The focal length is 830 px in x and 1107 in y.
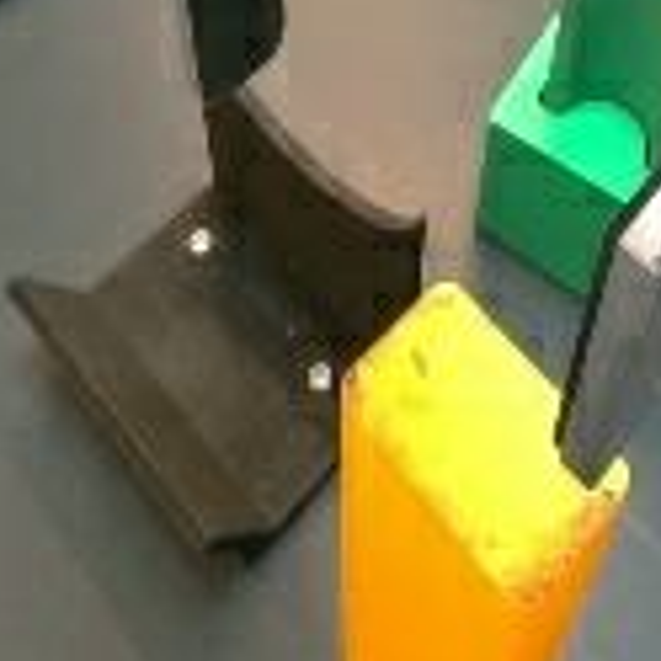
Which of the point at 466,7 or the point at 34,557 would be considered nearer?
the point at 34,557

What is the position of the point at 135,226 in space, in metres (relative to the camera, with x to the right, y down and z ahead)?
(-0.088, -0.035, 0.384)

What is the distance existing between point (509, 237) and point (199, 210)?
139 millimetres

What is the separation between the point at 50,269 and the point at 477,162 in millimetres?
200

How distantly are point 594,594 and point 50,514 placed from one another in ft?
0.674

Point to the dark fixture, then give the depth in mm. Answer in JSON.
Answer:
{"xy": [226, 338], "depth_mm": 346}

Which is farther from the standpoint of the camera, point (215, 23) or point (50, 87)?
point (50, 87)

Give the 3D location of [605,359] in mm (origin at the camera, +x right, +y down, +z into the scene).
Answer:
(41, 3, 122)

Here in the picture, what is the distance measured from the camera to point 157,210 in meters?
0.389

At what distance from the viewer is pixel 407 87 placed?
1.388ft

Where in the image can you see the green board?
[594,205]

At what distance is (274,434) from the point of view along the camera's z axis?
325 millimetres

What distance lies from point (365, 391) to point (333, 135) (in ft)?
0.853

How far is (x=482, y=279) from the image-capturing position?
36.6cm

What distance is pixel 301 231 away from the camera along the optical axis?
1.121ft

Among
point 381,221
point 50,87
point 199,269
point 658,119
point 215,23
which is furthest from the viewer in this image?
point 50,87

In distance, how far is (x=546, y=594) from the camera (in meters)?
0.143

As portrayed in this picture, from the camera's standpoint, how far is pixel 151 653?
0.292 metres

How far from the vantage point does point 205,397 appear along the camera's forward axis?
334mm
